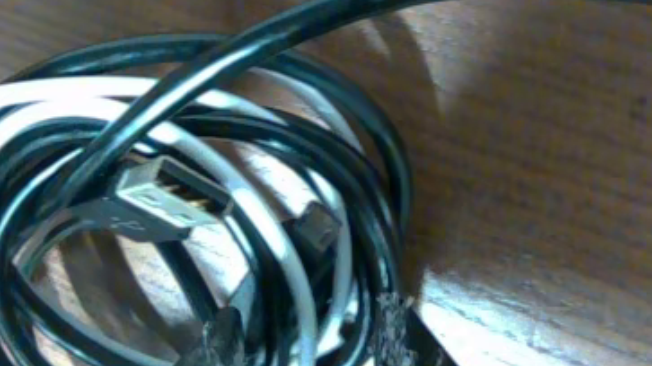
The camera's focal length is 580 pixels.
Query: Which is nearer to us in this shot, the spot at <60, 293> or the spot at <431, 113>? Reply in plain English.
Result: Checking the spot at <60, 293> against the spot at <431, 113>, the one with less depth is the spot at <431, 113>.
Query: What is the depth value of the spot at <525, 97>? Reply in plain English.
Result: The range from the camera to the spot at <525, 97> is 0.101 m.
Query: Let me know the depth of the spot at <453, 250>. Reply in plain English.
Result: The camera's distance to the spot at <453, 250> comes out to 0.110 m.
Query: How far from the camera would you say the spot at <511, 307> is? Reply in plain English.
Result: The range from the camera to the spot at <511, 307> is 0.109 m.
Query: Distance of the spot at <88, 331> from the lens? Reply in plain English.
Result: The spot at <88, 331> sits 0.119 m from the camera.
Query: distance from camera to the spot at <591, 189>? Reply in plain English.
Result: Relative to the camera, the spot at <591, 189> sits at a depth of 0.101 m.
